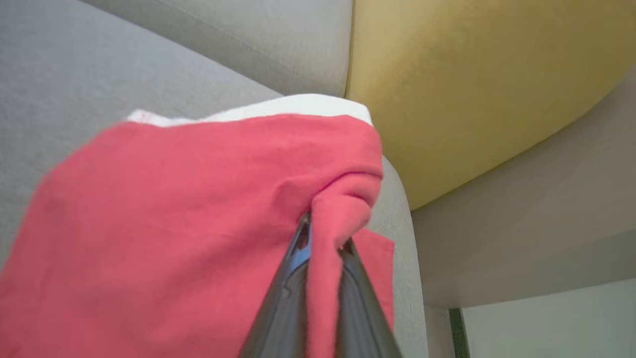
> Guess how far pixel [441, 97] is from the lens.
(A) 0.185 m
(B) 0.370 m
(B) 0.370 m
> What distance separates pixel [574, 305] from the camera?
(A) 0.506 m
(B) 0.813 m
(A) 0.506 m
> What's the z-distance of pixel [400, 28] from the camera?
(A) 0.774 m
(B) 0.421 m
(C) 0.229 m
(B) 0.421 m
